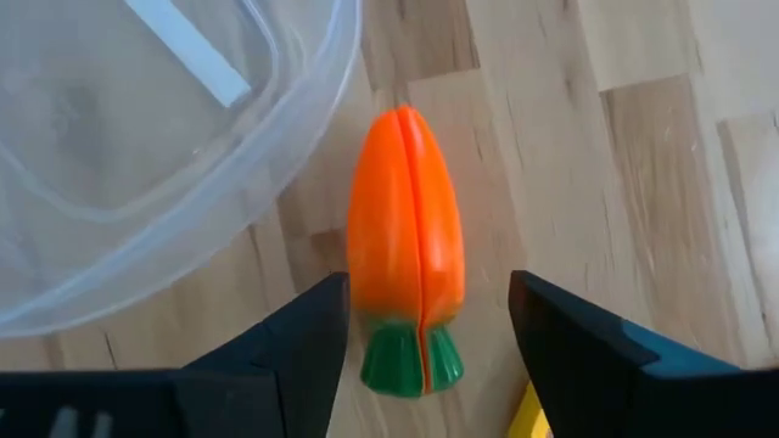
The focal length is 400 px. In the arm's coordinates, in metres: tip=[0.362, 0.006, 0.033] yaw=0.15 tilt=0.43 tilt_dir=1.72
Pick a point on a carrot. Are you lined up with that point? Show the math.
Carrot: at (408, 243)
Going straight down, the gripper lands at: (432, 286)
Offset right in the picture ≈ -0.006 m
Offset up in the picture ≈ 0.012 m
Picture right, in the arm's axes = (cos(yaw), sin(yaw)) = (cos(0.15), sin(0.15)) = (0.989, 0.149)
Picture up, in the arm's axes = (-sin(yaw), cos(yaw)) = (-0.149, 0.989)
Move = offset right * picture right + offset up * picture up = -0.006 * (0.989, 0.149) + 0.012 * (-0.149, 0.989) = (-0.008, 0.011) m
Goal = tip + move = (0.362, 0.006) + (-0.008, 0.011) = (0.354, 0.017) m
Length of the move = sqrt((-0.008)^2 + 0.011^2) = 0.014 m
Lined up (within 0.02 m)? 0.014 < 0.02, so yes
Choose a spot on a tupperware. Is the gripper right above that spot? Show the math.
Tupperware: at (145, 158)
Going straight down, the gripper lands at: (432, 286)
Offset right in the picture ≈ -0.104 m
Offset up in the picture ≈ 0.043 m
Picture right, in the arm's axes = (cos(yaw), sin(yaw)) = (cos(0.15), sin(0.15)) = (0.989, 0.149)
Picture up, in the arm's axes = (-sin(yaw), cos(yaw)) = (-0.149, 0.989)
Move = offset right * picture right + offset up * picture up = -0.104 * (0.989, 0.149) + 0.043 * (-0.149, 0.989) = (-0.109, 0.027) m
Goal = tip + move = (0.362, 0.006) + (-0.109, 0.027) = (0.253, 0.033) m
Length of the move = sqrt((-0.109)^2 + 0.027^2) = 0.112 m
Lined up (within 0.02 m)? 0.112 >= 0.02, so no
